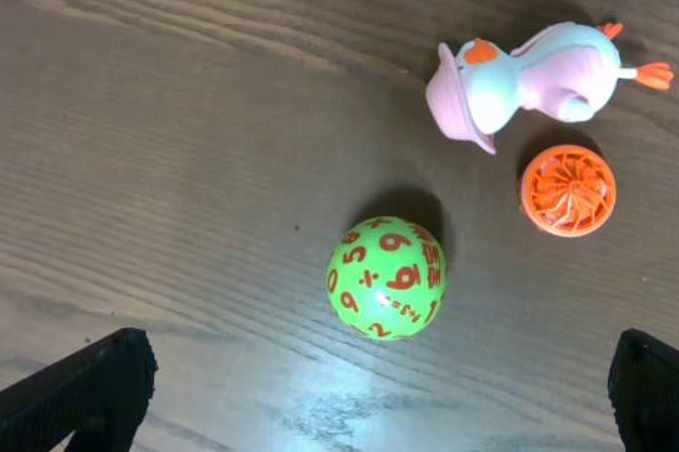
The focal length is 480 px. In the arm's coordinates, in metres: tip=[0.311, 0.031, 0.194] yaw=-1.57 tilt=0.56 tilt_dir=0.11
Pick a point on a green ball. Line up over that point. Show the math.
Green ball: pixel (387, 276)
Going straight down, the gripper lands at: (389, 282)
Offset right in the image ~ -0.001 m
Offset up in the image ~ 0.003 m
Image right, in the arm's axes = (cos(yaw), sin(yaw)) = (cos(-1.57), sin(-1.57)) = (0.001, -1.000)
Image up, in the arm's axes = (-sin(yaw), cos(yaw)) = (1.000, 0.001)
Move = offset right * image right + offset up * image up = -0.001 * (0.001, -1.000) + 0.003 * (1.000, 0.001) = (0.003, 0.001) m
New position = tip + move = (0.311, 0.031) + (0.003, 0.001) = (0.314, 0.032) m
Length of the move = sqrt(0.003**2 + 0.001**2) = 0.003 m
Already lined up (within 0.02 m)? 0.003 < 0.02, so yes
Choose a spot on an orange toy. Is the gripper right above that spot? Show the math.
Orange toy: pixel (568, 183)
Going straight down, the gripper lands at: (389, 282)
Offset right in the image ~ 0.099 m
Offset up in the image ~ 0.053 m
Image right, in the arm's axes = (cos(yaw), sin(yaw)) = (cos(-1.57), sin(-1.57)) = (0.001, -1.000)
Image up, in the arm's axes = (-sin(yaw), cos(yaw)) = (1.000, 0.001)
Move = offset right * image right + offset up * image up = 0.099 * (0.001, -1.000) + 0.053 * (1.000, 0.001) = (0.053, -0.099) m
New position = tip + move = (0.311, 0.031) + (0.053, -0.099) = (0.364, -0.068) m
Length of the move = sqrt(0.053**2 + (-0.099)**2) = 0.112 m
Lined up (within 0.02 m)? 0.112 >= 0.02, so no
